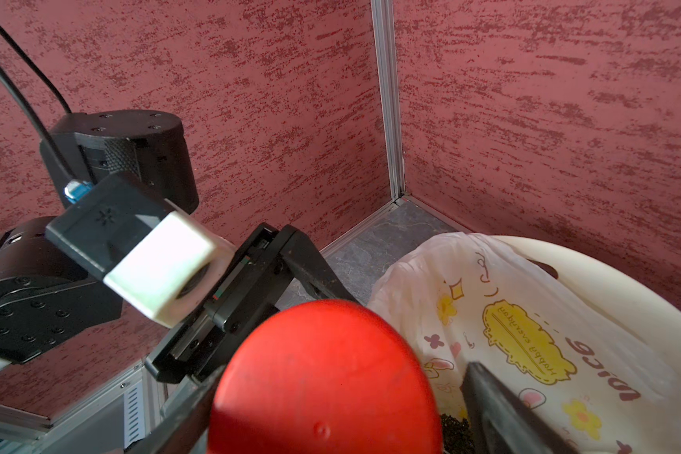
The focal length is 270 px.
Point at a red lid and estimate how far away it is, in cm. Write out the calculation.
Pixel: (326, 402)
Edge pixels: (218, 386), (429, 386)
Size in the image = 429 − 218 = 211 px
Actual size ≈ 5.8 cm
Depth = focal length × actual size / size in the image = 270 × 5.8 / 211 = 7.4 cm
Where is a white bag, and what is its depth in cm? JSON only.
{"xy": [470, 302], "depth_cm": 30.9}
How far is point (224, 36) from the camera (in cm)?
44.3
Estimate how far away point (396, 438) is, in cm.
6.8
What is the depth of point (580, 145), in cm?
40.5
